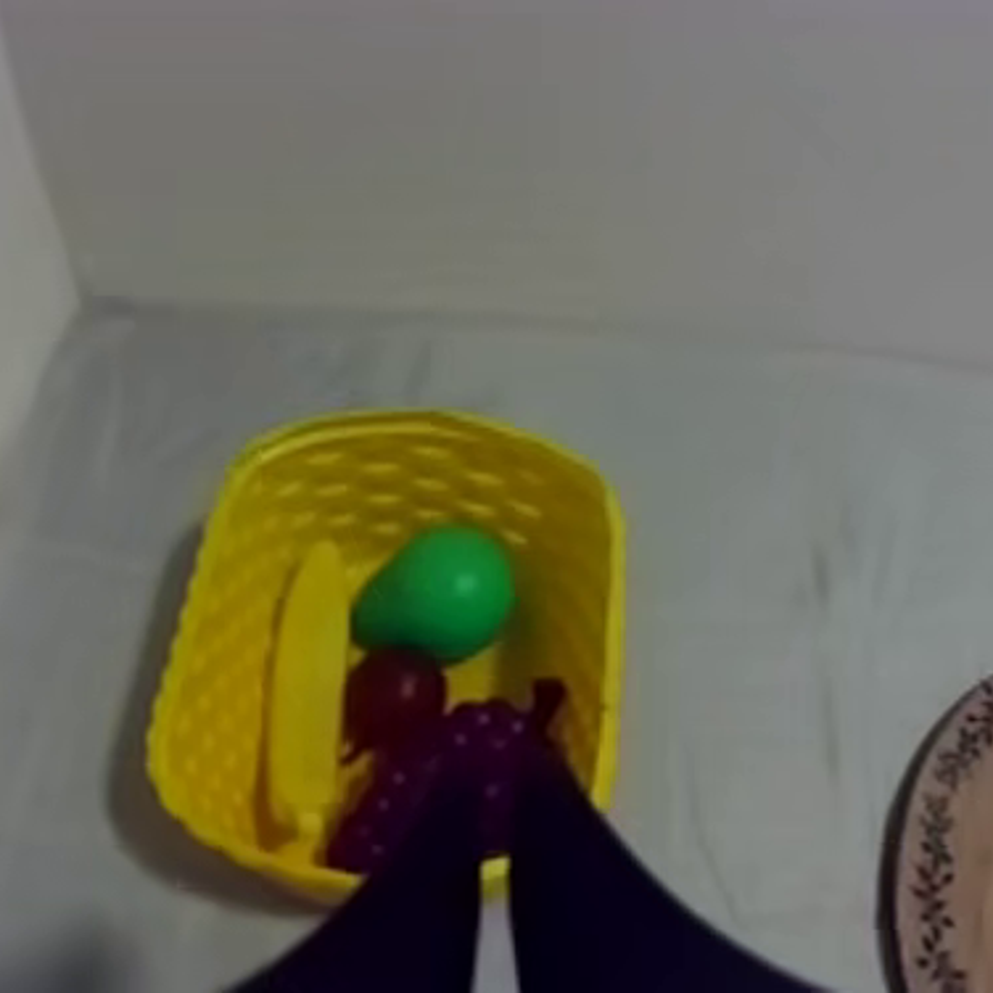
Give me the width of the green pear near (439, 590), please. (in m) 0.08 m
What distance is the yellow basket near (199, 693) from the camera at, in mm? 432 mm
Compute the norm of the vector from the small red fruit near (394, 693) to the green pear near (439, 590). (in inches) 2 in
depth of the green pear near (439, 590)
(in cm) 49 cm
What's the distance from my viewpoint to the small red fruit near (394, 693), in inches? 19 in
